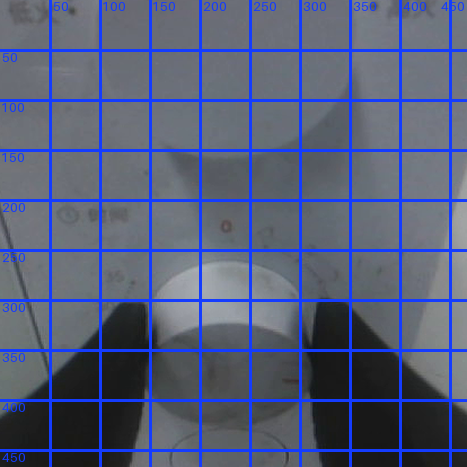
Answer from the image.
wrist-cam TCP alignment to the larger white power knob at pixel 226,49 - left 1 mm, up 63 mm
